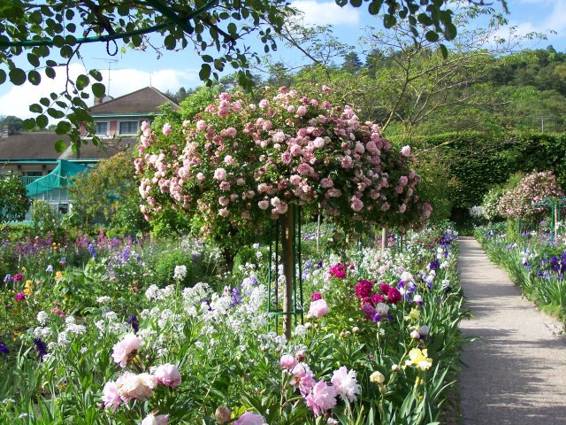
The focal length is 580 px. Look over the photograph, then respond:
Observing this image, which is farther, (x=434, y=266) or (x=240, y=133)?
(x=434, y=266)

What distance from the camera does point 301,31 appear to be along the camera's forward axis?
9.18 m

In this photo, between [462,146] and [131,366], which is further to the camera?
[462,146]

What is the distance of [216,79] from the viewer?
2627 millimetres

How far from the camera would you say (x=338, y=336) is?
378 cm

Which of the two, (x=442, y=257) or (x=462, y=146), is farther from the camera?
(x=462, y=146)

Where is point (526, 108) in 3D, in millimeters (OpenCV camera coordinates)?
(12694, -5414, 30328)

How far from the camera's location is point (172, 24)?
6.92 feet

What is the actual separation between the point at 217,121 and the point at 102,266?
312 centimetres

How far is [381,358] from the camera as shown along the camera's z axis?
131 inches

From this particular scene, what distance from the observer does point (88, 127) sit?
2.39 metres

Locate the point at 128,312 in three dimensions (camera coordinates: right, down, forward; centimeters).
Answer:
(-151, 98, 571)

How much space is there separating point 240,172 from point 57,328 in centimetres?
152

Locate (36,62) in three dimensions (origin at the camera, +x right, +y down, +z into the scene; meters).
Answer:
(-0.91, -0.55, 2.15)

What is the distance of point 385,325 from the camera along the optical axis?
13.9ft

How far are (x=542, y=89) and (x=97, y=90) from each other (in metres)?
34.2

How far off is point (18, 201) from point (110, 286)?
754cm

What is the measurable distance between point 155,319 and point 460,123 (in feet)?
44.5

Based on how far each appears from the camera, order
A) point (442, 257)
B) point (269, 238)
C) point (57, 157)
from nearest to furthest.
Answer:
1. point (269, 238)
2. point (442, 257)
3. point (57, 157)

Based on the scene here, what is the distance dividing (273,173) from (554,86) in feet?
110

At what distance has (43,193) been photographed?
64.9ft

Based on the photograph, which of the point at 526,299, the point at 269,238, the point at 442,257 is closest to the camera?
the point at 269,238

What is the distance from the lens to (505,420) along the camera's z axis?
12.5 feet
